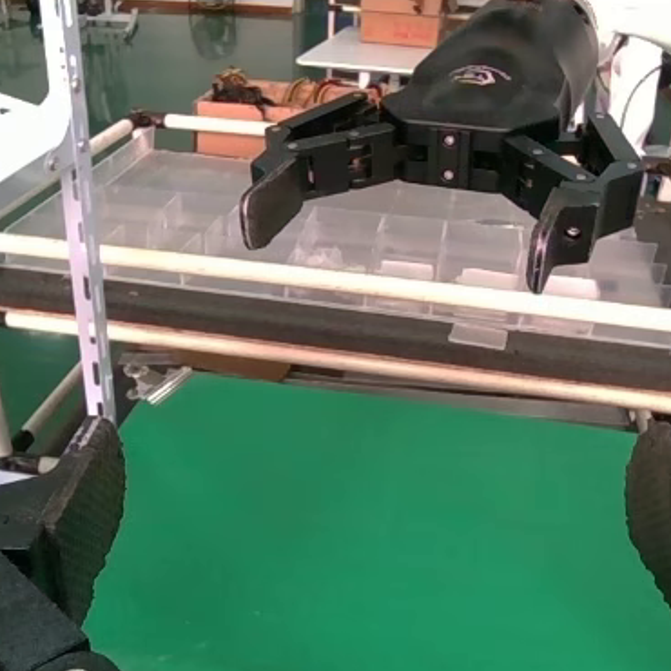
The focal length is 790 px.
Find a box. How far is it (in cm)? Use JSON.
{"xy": [407, 8], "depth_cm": 330.9}
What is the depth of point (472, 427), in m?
0.790
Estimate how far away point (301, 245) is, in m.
1.115
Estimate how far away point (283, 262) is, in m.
1.067
